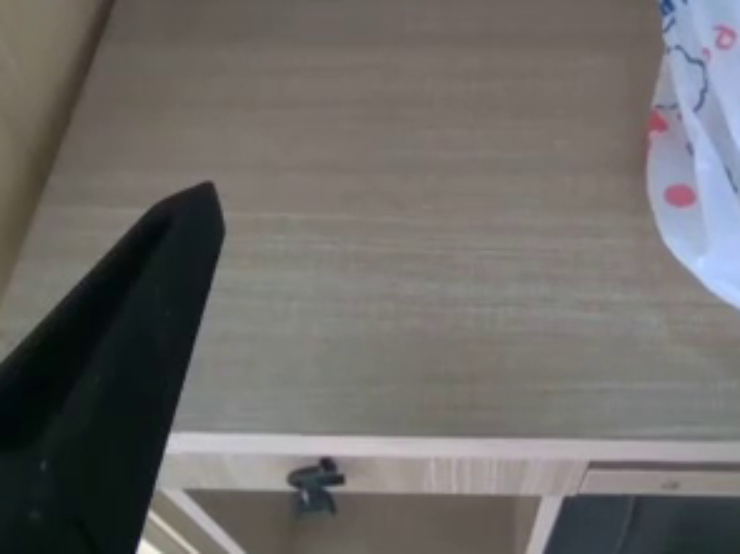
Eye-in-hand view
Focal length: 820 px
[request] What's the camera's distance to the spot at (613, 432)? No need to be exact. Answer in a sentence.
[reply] The depth is 0.39 metres.
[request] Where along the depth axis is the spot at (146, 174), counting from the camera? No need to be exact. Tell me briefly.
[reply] Depth: 0.49 metres.
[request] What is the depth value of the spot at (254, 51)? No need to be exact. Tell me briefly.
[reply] Looks like 0.53 metres.
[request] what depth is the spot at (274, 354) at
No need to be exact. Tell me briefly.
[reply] About 0.42 metres.
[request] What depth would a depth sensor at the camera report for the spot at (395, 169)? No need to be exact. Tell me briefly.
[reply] Looks like 0.48 metres.
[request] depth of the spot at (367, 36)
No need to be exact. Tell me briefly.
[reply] Maybe 0.54 metres.
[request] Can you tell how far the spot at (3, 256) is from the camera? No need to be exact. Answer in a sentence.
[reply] I'd say 0.48 metres.
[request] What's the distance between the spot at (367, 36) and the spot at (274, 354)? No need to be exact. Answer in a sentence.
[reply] That's roughly 0.23 metres.
